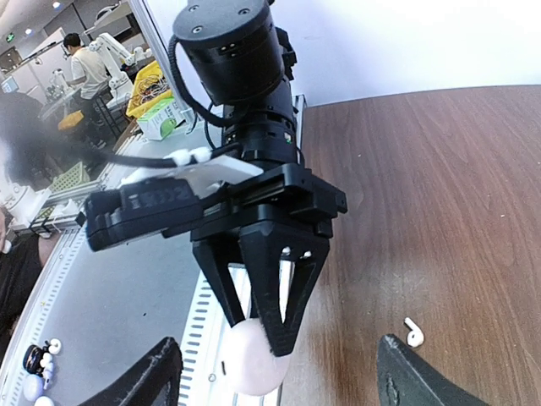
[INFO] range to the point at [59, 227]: 59 cm
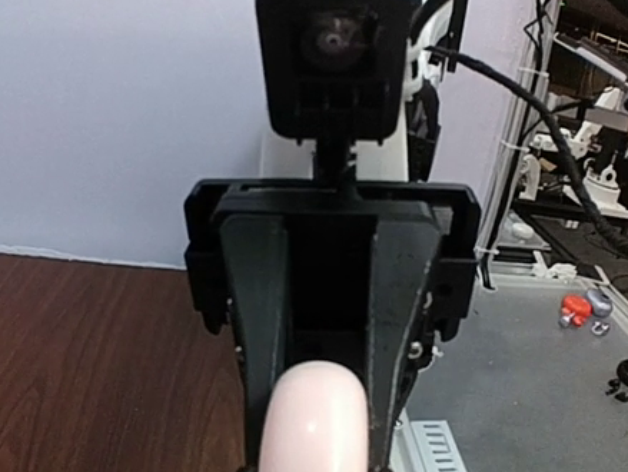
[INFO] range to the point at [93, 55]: 57 cm
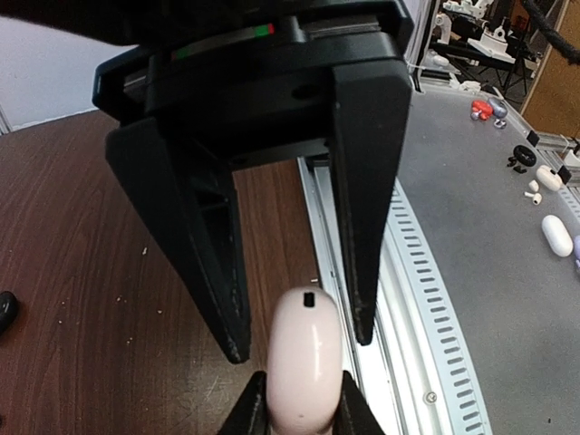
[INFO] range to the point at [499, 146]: 47 cm
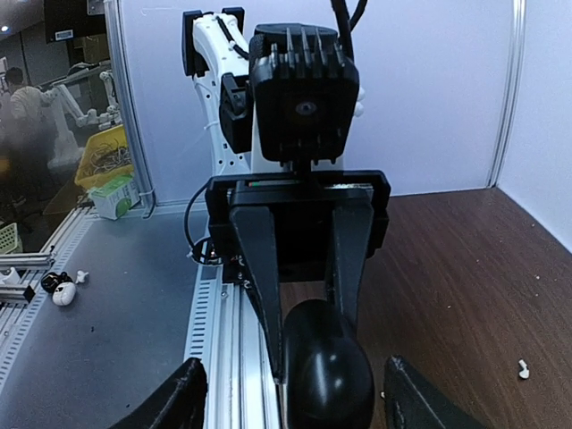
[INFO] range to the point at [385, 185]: 17 cm
